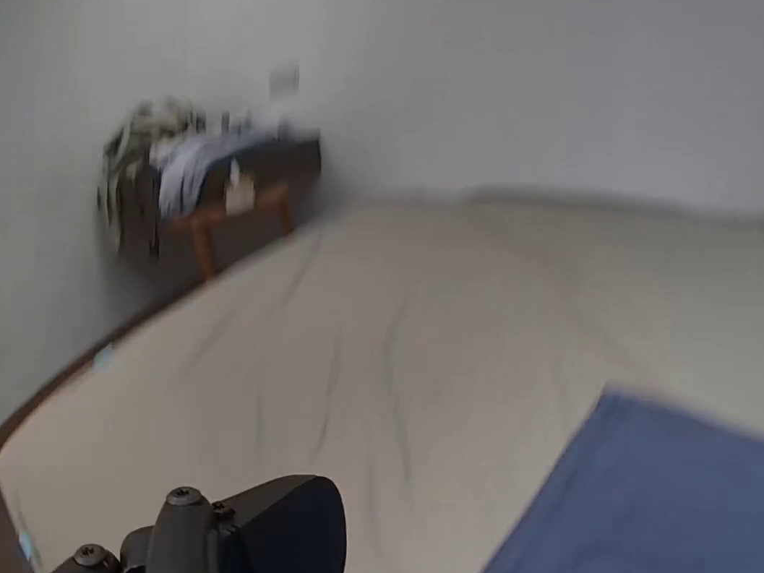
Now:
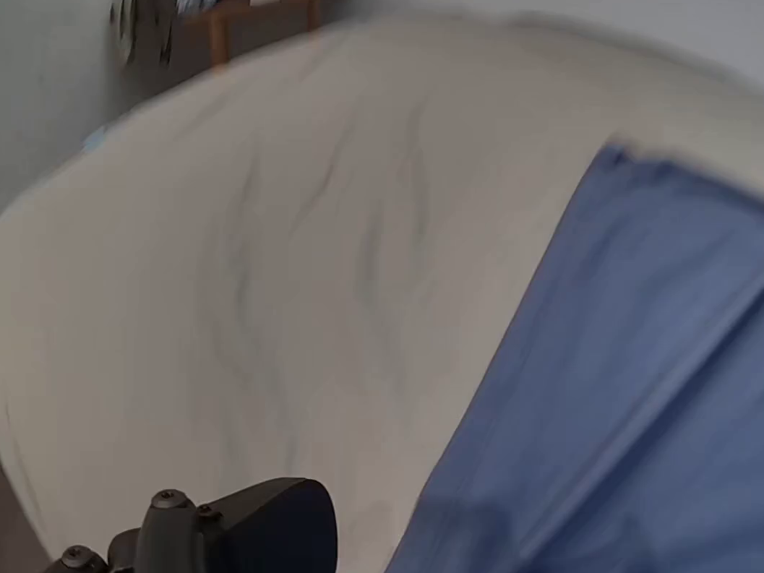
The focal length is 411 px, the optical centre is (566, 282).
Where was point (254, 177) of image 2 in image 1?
[263, 424]
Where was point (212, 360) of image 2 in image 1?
out of view
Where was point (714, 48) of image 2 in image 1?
[657, 186]
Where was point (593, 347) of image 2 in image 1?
[559, 558]
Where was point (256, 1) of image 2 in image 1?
[232, 210]
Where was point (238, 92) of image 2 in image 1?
[230, 318]
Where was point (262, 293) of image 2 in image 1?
hidden
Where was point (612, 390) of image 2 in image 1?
out of view
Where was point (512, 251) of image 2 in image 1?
[487, 482]
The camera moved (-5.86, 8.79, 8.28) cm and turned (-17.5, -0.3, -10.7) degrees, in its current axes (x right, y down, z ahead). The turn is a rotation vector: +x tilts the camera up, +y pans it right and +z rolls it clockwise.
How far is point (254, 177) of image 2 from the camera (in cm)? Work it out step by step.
Match in image 1: (263, 424)
Lens distortion: too large to triangulate
Depth by eye: about 34.5 cm
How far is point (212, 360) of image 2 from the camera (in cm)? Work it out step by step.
Match in image 1: out of view, so can't triangulate
Depth by eye: about 20.2 cm
